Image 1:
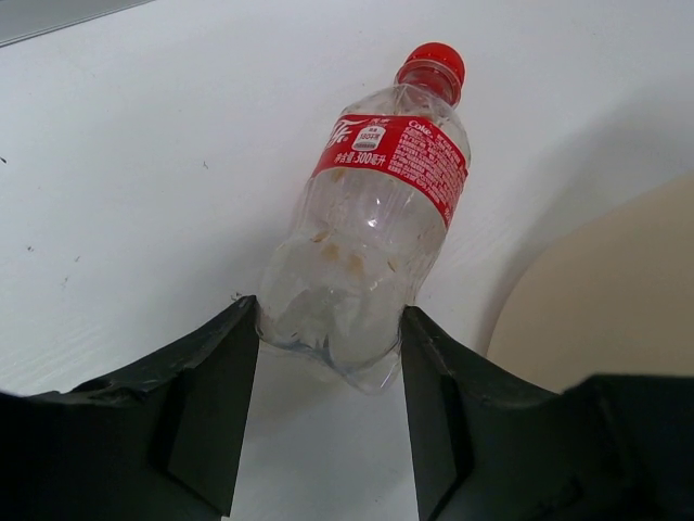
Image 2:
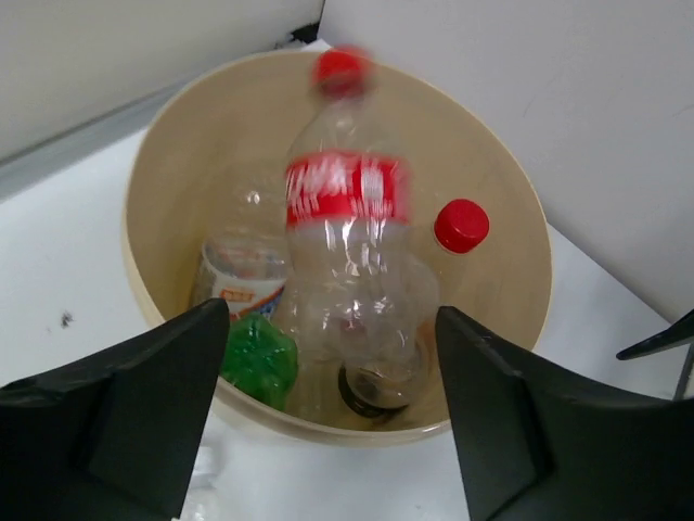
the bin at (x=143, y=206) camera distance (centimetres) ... 22.0
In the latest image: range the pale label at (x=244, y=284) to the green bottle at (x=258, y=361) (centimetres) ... 6.8
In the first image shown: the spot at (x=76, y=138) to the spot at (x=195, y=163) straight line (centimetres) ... 4.7
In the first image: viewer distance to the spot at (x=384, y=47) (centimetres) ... 23.2
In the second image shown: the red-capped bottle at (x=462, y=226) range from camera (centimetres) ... 25.9
